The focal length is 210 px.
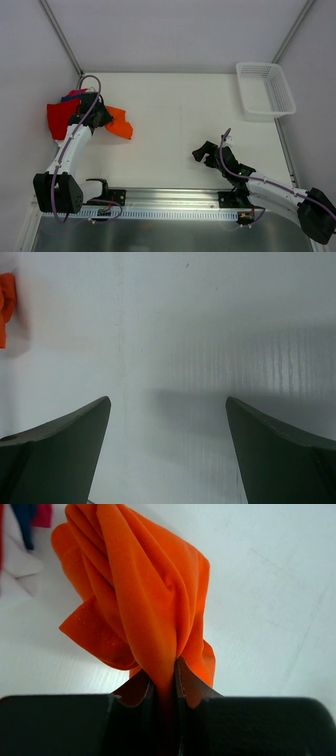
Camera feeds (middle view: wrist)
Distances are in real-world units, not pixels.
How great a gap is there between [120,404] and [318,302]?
202 mm

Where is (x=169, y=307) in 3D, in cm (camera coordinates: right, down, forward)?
(0.1, -6.8, 18.8)

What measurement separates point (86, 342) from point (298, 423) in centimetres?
25.6

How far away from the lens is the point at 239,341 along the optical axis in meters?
0.150

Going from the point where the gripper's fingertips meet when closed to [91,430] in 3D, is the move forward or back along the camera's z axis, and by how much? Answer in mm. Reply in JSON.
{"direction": "back", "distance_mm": 32}

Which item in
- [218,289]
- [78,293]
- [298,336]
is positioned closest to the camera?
[298,336]

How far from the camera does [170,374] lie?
18.9 cm

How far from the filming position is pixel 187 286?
17.6 cm

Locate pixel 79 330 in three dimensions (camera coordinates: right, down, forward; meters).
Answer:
(-0.124, -0.073, 0.286)

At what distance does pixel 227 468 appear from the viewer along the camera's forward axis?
16.1 cm

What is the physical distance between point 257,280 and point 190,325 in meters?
0.059

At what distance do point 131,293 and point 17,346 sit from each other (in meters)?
0.337

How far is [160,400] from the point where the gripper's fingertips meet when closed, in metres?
0.048

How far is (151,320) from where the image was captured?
0.202 metres

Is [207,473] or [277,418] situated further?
[207,473]

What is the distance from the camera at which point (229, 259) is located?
154 mm

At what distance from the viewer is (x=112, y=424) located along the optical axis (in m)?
0.250

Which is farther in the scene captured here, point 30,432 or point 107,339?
point 107,339

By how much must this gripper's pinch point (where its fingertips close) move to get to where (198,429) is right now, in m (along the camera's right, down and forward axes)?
(0.027, 0.022, 0.024)

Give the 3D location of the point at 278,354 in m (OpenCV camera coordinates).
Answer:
(0.073, -0.018, 0.134)

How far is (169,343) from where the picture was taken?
7.43 inches

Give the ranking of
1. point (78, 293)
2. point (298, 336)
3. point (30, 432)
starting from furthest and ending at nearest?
1. point (78, 293)
2. point (298, 336)
3. point (30, 432)

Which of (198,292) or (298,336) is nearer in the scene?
(298,336)

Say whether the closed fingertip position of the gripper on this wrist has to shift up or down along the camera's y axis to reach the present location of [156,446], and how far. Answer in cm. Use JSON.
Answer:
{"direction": "down", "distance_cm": 4.6}

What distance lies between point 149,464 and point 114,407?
79 millimetres

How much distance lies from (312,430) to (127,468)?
190 mm

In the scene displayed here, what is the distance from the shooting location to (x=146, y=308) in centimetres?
20.6
